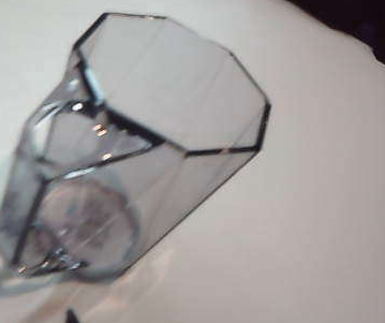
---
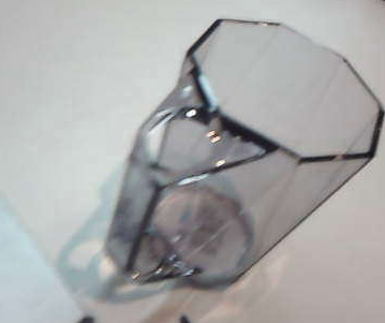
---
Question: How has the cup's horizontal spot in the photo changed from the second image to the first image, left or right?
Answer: left

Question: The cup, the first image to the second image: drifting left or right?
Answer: right

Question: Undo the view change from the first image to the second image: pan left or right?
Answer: right

